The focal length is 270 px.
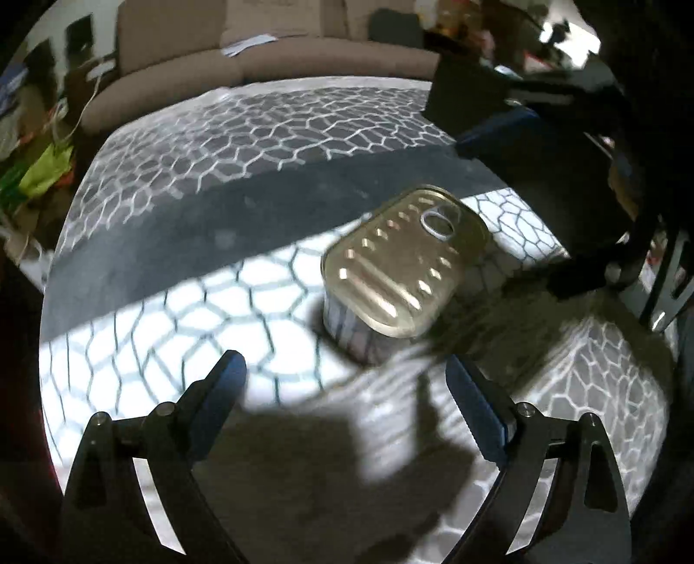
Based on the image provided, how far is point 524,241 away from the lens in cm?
21.6

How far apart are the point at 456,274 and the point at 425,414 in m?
0.07

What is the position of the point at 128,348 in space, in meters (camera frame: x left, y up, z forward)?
(0.132, -0.042, 0.119)

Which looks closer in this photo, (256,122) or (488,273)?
(488,273)

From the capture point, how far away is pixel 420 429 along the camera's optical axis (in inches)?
4.72

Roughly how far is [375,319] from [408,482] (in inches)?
3.52

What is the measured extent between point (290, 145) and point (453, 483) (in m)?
0.31

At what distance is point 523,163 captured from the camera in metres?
0.24

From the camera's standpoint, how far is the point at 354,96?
36.6 centimetres

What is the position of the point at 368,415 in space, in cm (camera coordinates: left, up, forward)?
(-1.2, -6.8, 12.2)

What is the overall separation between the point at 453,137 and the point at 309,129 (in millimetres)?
202

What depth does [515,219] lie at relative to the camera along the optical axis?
0.763ft

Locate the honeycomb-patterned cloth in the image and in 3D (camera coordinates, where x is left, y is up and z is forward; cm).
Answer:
[269,126], at (9.1, 18.4, 27.5)

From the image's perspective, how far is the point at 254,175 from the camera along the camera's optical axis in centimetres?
21.6

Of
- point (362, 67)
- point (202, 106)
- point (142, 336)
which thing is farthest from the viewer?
point (362, 67)

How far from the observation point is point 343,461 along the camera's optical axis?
108 millimetres

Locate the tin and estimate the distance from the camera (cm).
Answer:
[405, 260], 11.3 cm

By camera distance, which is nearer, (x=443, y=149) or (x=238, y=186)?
(x=238, y=186)

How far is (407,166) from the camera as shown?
252 millimetres
